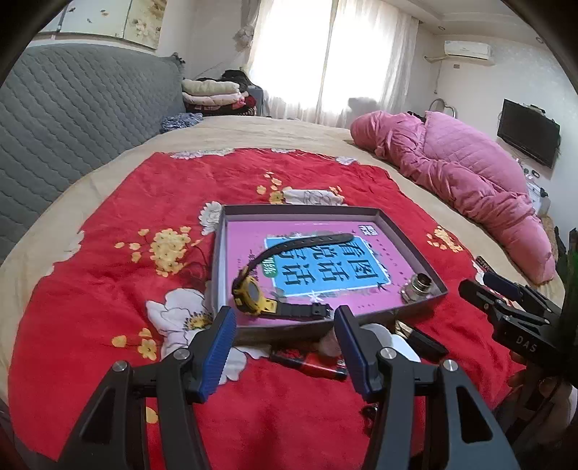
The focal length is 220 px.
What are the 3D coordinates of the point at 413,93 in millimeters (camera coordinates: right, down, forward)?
(1818, -2288, 2188)

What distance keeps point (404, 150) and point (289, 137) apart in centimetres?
56.2

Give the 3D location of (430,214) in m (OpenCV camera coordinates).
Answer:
(0.433, -0.116, 0.560)

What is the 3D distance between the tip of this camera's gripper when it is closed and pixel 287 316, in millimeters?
107

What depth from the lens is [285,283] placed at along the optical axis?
27.3 cm

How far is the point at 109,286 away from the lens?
0.716 feet

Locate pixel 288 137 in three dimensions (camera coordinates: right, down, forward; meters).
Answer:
(0.010, -0.578, 1.008)

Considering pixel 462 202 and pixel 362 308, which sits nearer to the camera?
pixel 362 308

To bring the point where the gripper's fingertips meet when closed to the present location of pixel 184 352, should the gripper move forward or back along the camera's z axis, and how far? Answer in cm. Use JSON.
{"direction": "back", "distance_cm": 5.7}

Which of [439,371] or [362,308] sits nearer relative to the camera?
[439,371]

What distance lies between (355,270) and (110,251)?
14.30 inches

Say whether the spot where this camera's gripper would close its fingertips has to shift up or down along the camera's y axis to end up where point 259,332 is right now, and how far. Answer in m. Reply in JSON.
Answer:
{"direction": "down", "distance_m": 0.039}

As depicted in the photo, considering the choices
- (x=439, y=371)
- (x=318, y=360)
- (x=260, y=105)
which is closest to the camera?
(x=439, y=371)

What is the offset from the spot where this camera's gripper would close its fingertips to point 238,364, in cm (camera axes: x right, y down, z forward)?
(-4.4, 6.7, 5.0)

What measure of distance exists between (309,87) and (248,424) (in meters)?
3.014

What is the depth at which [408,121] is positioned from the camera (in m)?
0.847

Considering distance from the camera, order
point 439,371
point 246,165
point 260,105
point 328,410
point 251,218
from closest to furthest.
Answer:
1. point 439,371
2. point 328,410
3. point 251,218
4. point 246,165
5. point 260,105

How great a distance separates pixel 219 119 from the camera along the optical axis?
133.3 cm

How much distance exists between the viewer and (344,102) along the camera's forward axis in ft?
7.750

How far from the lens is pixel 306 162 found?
66.2 centimetres

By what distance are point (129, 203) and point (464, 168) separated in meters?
1.082

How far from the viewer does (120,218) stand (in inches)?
12.35

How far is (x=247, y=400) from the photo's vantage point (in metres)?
0.159

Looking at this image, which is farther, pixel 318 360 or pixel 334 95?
pixel 334 95

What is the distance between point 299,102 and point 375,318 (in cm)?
288.6

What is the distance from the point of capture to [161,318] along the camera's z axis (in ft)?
0.632

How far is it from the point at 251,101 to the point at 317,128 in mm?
1054
